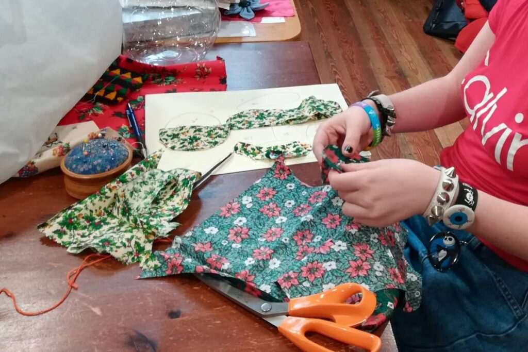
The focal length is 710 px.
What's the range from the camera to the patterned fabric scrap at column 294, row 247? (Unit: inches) 35.8 in
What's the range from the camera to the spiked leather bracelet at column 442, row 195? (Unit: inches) 35.5 in
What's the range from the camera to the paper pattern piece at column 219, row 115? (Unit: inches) 46.3 in
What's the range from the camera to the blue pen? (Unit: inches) 43.6 in
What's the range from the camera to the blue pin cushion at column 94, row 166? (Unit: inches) 38.6 in
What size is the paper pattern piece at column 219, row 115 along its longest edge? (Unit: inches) 13.1 in
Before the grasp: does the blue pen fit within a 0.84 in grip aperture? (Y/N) Y
